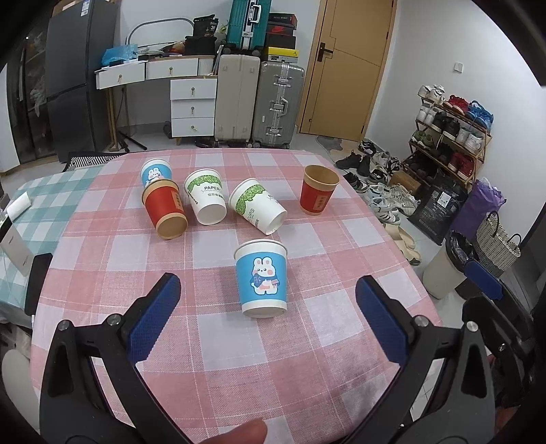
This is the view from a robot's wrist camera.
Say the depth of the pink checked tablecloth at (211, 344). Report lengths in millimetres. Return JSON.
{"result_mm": 217}
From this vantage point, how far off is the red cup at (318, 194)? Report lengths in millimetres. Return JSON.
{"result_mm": 392}
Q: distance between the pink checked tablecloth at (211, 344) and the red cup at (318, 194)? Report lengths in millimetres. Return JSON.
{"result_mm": 313}
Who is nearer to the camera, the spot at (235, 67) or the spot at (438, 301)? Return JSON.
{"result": "spot at (438, 301)"}
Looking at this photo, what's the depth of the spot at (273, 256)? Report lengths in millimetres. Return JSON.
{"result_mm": 254}
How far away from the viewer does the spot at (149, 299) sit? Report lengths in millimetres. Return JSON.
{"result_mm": 82}
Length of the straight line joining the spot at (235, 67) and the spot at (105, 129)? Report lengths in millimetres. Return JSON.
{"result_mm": 1281}
